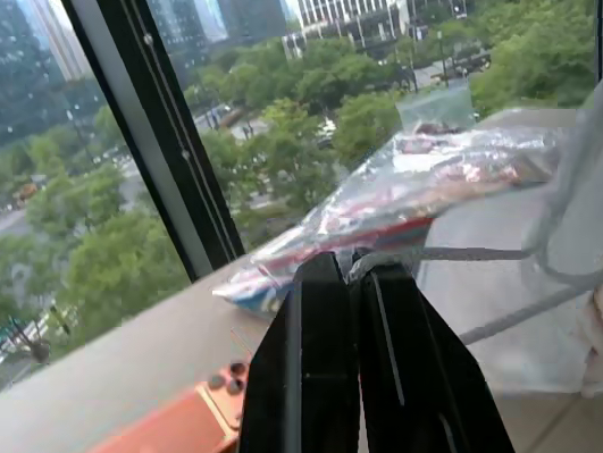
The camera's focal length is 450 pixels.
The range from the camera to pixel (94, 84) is 42.4 in.
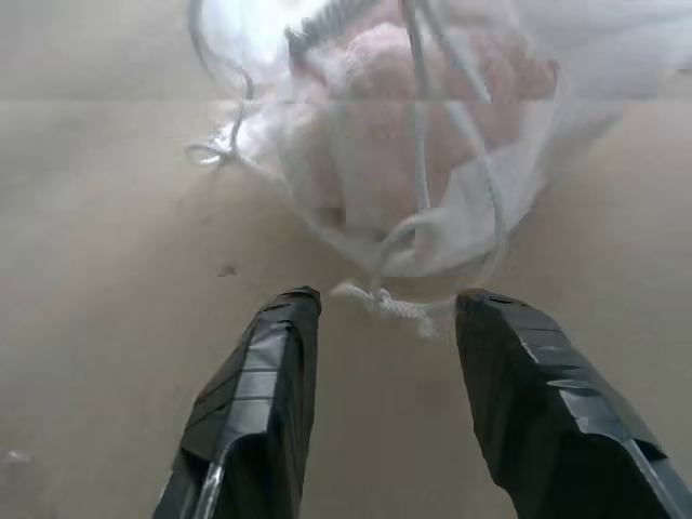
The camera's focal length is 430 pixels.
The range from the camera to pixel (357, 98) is 4.9 in.
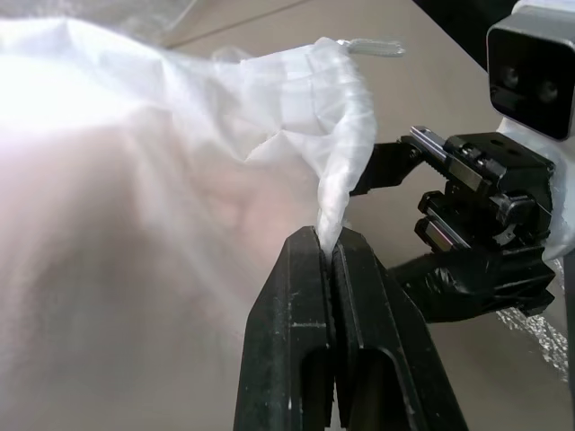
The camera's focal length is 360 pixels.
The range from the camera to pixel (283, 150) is 4.6 in.
